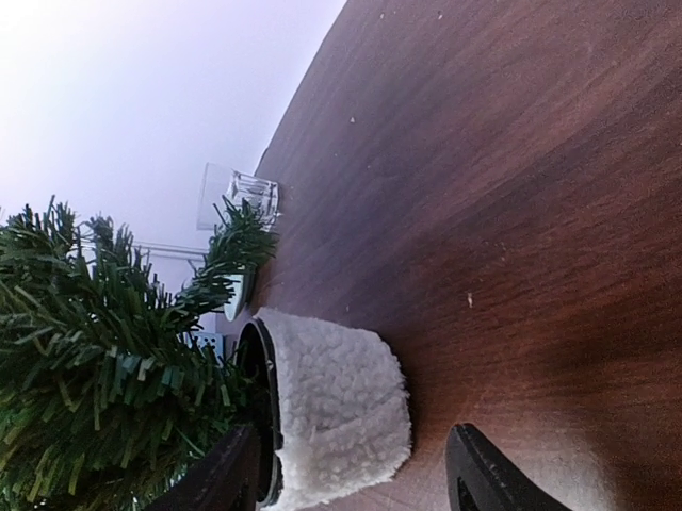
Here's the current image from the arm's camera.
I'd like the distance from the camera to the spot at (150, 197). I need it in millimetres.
It's roughly 698 mm from the lens.
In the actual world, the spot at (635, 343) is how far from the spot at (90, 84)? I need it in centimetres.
I'd say 61.1 cm.
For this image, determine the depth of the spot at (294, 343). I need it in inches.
The camera is 5.7 in from the spot at (294, 343).
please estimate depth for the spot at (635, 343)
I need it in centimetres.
Somewhere near 7.4 cm.
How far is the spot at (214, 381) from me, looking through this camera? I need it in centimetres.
That's 13.2 cm.
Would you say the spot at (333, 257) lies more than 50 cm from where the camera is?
no
